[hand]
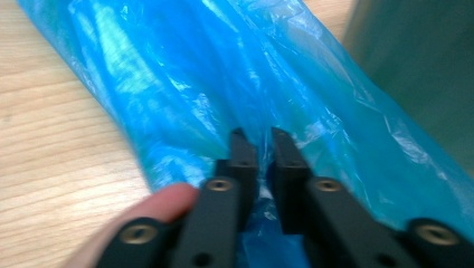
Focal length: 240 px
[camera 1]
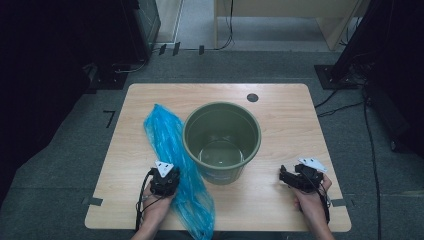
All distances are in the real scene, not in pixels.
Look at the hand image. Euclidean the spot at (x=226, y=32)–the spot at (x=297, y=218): 0.122 meters.
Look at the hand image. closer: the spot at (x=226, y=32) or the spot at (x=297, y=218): The spot at (x=297, y=218).
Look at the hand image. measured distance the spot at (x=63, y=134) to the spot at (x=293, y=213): 0.155 meters.
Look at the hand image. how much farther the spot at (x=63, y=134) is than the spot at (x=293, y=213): 0.074 meters.
